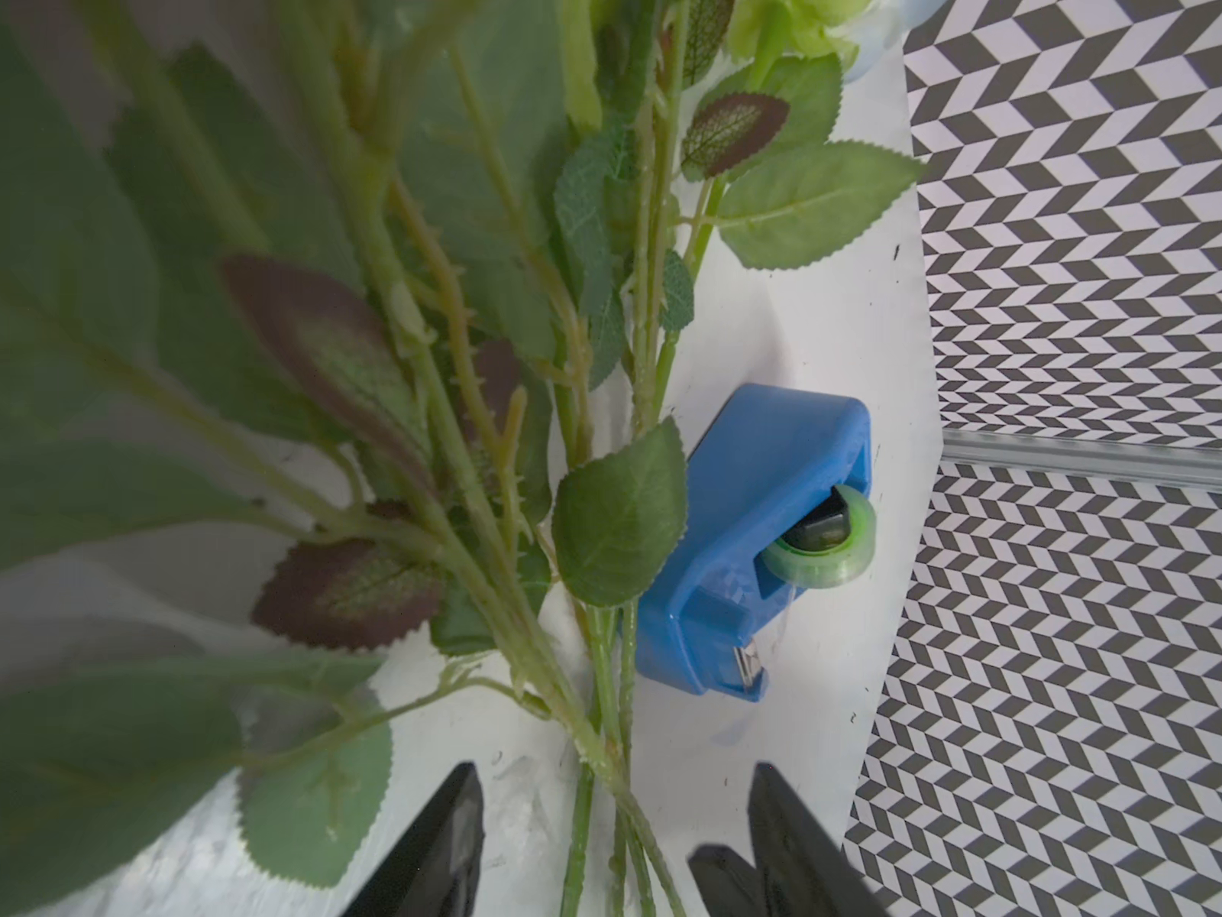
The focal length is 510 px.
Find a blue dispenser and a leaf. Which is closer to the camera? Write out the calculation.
Blue dispenser: at (784, 444), depth ≈ 18.4 cm
Leaf: at (815, 196), depth ≈ 14.7 cm
Compare the depths: 14.7 < 18.4
Closer to the camera: leaf
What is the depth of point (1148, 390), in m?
0.474
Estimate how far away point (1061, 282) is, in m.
0.398
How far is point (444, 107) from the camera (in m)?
0.080
